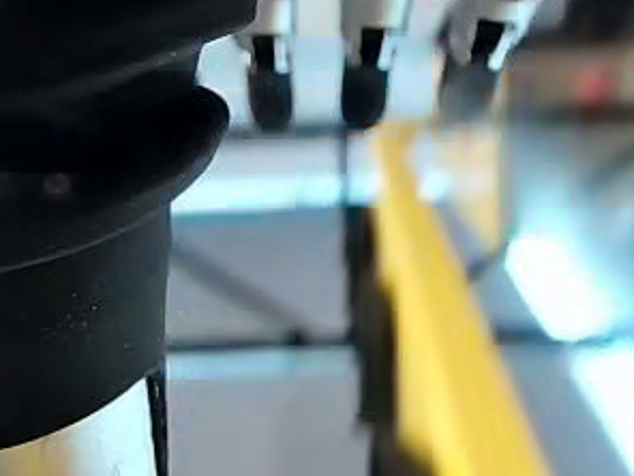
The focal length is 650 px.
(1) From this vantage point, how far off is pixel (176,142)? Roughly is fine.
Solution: The depth of pixel (176,142) is 7 cm.
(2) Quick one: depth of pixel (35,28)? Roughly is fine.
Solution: The depth of pixel (35,28) is 5 cm.
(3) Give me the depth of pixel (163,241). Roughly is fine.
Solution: Relative to the camera, pixel (163,241) sits at a depth of 8 cm.
